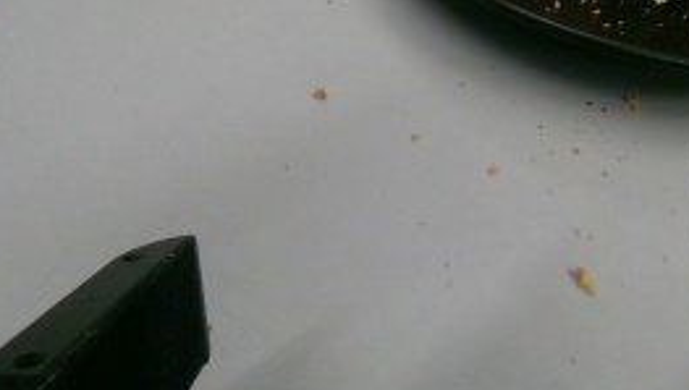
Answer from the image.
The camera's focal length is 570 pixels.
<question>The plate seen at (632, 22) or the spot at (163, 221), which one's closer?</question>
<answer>the spot at (163, 221)</answer>
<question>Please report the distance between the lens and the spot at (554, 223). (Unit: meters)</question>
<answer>0.145 m</answer>
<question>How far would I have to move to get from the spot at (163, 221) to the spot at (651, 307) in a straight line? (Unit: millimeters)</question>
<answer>122 mm</answer>
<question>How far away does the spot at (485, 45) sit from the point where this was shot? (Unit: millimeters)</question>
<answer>190 mm</answer>
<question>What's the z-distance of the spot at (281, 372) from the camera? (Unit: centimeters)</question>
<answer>12.1 cm</answer>
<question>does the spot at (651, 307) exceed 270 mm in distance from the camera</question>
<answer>no</answer>
